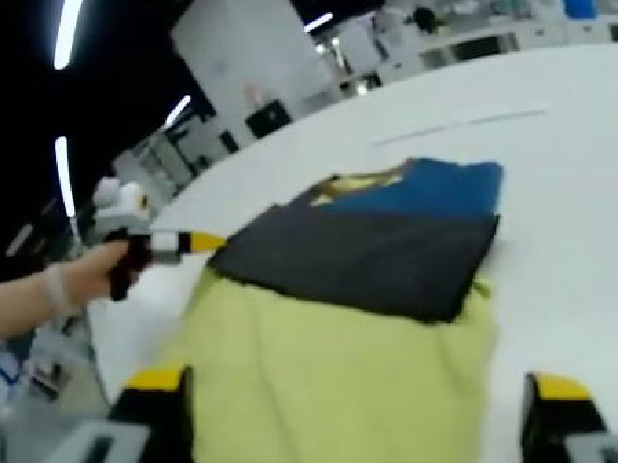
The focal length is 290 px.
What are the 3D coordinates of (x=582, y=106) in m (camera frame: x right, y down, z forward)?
(0.361, -0.179, 0.230)

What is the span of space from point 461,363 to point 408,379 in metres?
0.032

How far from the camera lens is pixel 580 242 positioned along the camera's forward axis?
130 millimetres

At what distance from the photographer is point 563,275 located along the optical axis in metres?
0.125

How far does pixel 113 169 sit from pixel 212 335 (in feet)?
19.587

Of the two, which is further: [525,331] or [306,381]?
[306,381]

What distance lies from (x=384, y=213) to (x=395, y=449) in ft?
0.701

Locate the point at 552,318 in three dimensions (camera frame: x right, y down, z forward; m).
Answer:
(0.134, 0.049, 0.113)

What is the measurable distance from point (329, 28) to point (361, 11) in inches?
31.54

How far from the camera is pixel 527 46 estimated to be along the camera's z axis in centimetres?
129.5

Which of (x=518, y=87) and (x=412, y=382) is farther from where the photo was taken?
(x=518, y=87)

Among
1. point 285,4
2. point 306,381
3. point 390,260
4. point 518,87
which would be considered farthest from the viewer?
point 285,4

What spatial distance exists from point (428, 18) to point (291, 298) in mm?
6079

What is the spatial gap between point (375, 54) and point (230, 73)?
1541 millimetres

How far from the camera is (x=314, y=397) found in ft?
0.533

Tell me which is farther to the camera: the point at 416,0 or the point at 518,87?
the point at 416,0

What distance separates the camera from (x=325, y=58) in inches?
92.80

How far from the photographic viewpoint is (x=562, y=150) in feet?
0.666

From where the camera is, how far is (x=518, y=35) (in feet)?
4.240

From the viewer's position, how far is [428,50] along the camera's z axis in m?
1.840

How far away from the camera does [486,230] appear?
0.178 metres

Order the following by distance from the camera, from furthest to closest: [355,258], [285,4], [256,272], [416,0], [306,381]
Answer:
1. [416,0]
2. [285,4]
3. [256,272]
4. [355,258]
5. [306,381]

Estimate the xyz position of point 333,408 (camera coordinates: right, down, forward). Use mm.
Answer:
(11, 106, 150)
